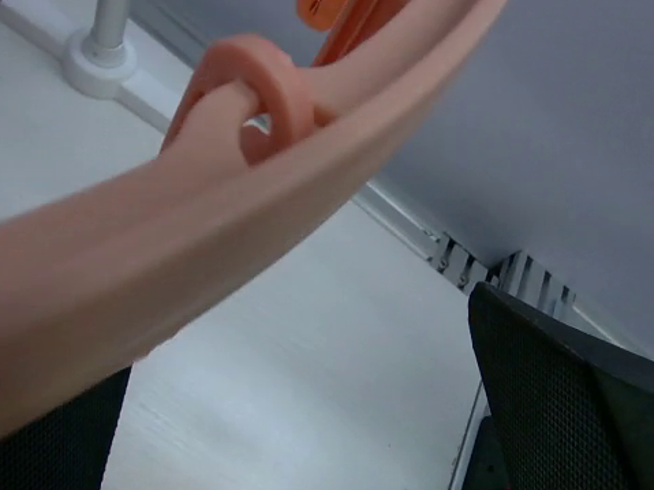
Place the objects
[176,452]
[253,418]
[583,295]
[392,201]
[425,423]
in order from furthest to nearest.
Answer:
[583,295]
[392,201]
[425,423]
[253,418]
[176,452]

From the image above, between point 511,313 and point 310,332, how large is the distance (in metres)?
0.346

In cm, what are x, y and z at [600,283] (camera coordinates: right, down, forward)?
(31.8, 4.4, 63.0)

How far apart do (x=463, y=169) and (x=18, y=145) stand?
43.1 cm

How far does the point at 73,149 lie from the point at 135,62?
0.095 meters

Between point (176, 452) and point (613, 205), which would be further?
point (613, 205)

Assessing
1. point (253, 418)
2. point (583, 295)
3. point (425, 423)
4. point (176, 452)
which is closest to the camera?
point (176, 452)

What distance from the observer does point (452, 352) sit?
0.523 meters

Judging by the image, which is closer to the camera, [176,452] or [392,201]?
[176,452]

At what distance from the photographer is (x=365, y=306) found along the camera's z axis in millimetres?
494

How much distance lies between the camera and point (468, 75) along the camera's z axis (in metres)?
0.515

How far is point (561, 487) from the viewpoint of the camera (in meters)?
0.096

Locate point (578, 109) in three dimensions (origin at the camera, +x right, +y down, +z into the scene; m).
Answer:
(0.233, -0.125, 0.495)

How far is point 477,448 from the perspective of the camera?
1.598 ft

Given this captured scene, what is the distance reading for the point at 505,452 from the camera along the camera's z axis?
0.122m

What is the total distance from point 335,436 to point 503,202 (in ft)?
1.069

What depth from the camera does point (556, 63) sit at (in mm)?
474

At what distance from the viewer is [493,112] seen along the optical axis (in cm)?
53.2

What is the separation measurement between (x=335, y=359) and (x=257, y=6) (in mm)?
370

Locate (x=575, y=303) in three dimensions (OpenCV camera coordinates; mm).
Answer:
(294, 69, 642)

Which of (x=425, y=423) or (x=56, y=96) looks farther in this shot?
(x=425, y=423)

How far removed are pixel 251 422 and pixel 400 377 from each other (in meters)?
0.147

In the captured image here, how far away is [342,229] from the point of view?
517 millimetres
